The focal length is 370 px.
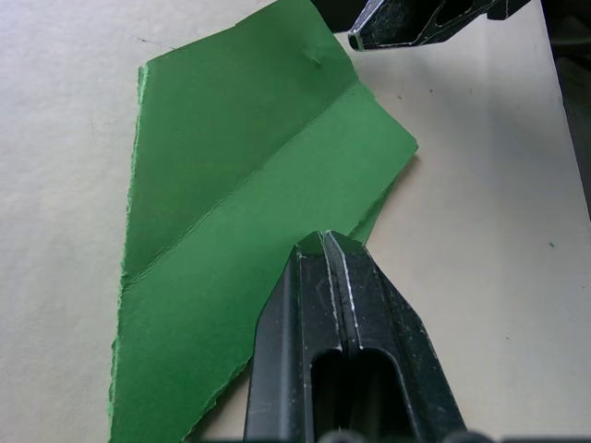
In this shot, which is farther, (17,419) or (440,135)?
(440,135)

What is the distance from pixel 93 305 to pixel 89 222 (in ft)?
0.07

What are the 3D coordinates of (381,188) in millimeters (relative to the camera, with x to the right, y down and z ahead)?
(29, -11, 124)

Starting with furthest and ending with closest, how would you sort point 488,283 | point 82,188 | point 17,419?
1. point 488,283
2. point 82,188
3. point 17,419

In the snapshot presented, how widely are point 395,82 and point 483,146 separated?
1.92 inches

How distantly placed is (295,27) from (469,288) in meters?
0.10

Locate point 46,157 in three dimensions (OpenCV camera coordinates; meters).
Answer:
(-0.070, -0.018, 0.101)

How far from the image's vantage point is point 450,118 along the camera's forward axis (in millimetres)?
165

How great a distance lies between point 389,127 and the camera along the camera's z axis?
140mm

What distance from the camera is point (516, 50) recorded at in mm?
223

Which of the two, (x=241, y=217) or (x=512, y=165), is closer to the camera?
(x=241, y=217)

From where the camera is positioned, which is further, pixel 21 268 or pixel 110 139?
pixel 110 139

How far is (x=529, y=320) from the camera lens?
4.74 inches

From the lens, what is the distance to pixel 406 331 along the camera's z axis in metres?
0.06

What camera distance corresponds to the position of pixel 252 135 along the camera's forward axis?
0.353ft

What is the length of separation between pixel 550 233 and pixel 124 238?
6.20 inches

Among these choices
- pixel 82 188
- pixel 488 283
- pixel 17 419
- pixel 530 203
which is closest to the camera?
pixel 17 419

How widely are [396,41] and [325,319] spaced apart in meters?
0.10

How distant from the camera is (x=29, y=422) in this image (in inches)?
2.82

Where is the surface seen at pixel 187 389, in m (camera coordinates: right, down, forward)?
(-0.023, 0.036, 0.077)

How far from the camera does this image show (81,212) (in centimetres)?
9.5

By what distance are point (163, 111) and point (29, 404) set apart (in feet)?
0.23

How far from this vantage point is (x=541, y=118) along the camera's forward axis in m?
0.19
